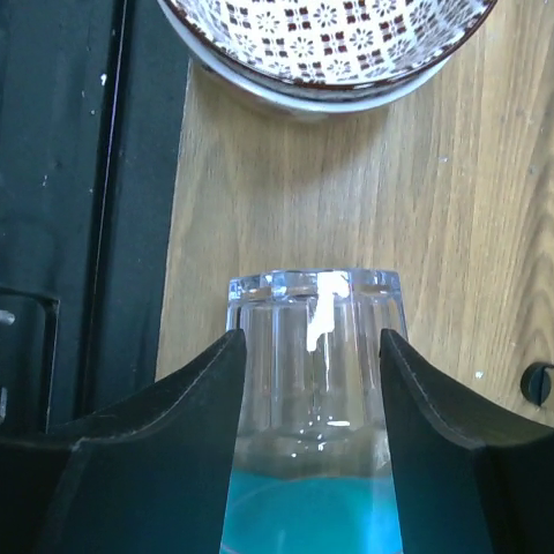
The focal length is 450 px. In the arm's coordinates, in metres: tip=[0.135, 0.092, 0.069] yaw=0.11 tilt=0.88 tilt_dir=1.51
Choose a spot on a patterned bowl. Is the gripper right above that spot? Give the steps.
Patterned bowl: at (338, 51)
Going straight down, the gripper lands at: (311, 339)
Gap right in the picture ≈ 0.017 m
Gap up in the picture ≈ 0.110 m
Picture right, in the arm's axes = (cos(yaw), sin(yaw)) = (cos(0.11), sin(0.11)) = (0.994, 0.110)
Picture up, in the arm's axes = (-sin(yaw), cos(yaw)) = (-0.110, 0.994)
Move = gap right * picture right + gap up * picture up = 0.017 * (0.994, 0.110) + 0.110 * (-0.110, 0.994) = (0.005, 0.111) m
New position = tip + move = (0.135, 0.092) + (0.005, 0.111) = (0.140, 0.203) m
Distance to move = sqrt(0.005^2 + 0.111^2) = 0.111 m
Lined up (within 0.02 m)? 0.111 >= 0.02, so no
